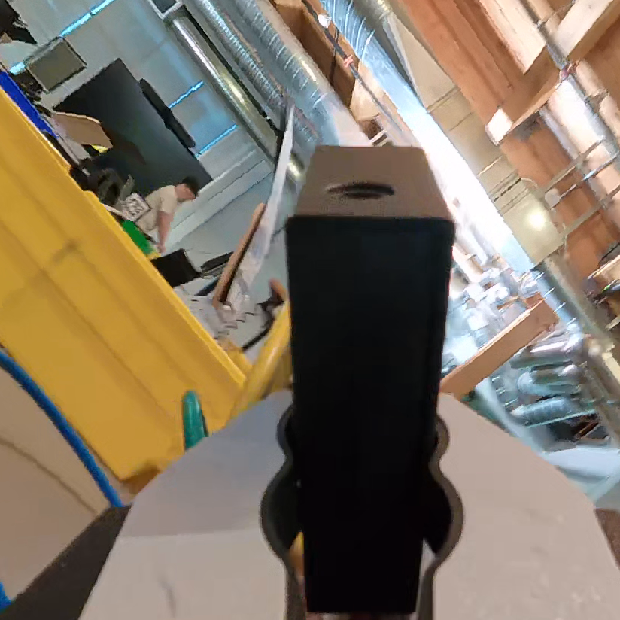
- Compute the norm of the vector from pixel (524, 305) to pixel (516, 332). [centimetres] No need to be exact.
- 56 cm
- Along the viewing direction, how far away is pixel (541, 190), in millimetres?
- 4181 mm
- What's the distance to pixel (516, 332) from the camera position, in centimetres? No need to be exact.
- 430 cm
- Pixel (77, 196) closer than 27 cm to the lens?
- no
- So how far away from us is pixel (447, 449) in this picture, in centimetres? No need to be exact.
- 10 cm
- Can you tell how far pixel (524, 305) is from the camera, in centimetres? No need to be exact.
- 478 cm
